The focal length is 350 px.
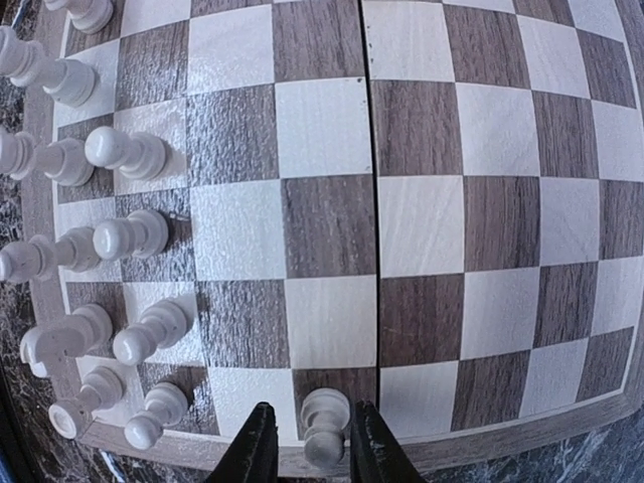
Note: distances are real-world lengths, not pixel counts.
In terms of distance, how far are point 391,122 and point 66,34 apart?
13.8 cm

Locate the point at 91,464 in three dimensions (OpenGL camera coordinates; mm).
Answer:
(-137, -137, -151)

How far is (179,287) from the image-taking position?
0.108 meters

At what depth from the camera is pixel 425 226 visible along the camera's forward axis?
10.1 cm

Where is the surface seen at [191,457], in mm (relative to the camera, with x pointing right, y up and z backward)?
(-49, -88, -116)

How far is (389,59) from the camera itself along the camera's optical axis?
0.316ft

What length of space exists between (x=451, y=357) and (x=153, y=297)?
0.340ft

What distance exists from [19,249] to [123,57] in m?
0.076

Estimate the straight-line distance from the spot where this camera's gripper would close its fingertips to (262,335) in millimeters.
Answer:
31

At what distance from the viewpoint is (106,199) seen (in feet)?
0.351

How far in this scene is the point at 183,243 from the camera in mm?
107

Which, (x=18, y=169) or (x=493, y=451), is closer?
(x=18, y=169)

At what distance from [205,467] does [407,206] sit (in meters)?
0.127

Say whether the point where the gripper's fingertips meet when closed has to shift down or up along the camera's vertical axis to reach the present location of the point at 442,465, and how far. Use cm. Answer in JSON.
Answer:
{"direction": "down", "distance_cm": 3.6}

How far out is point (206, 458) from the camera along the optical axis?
116mm

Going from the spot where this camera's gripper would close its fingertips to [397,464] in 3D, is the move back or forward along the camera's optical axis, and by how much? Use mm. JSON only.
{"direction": "back", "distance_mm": 33}

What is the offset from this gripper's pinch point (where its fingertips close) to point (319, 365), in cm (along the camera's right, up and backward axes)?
(0.2, 1.2, -1.4)

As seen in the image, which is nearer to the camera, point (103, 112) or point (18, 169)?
point (18, 169)

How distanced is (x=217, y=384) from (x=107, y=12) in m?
0.148

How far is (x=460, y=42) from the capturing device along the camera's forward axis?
3.71 inches

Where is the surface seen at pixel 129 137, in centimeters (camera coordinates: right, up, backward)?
(-5.2, 3.0, -8.6)

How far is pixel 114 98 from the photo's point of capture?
0.103m

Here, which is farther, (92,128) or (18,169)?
(92,128)

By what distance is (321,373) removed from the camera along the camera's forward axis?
0.108 metres

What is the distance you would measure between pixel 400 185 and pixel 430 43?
0.161 ft
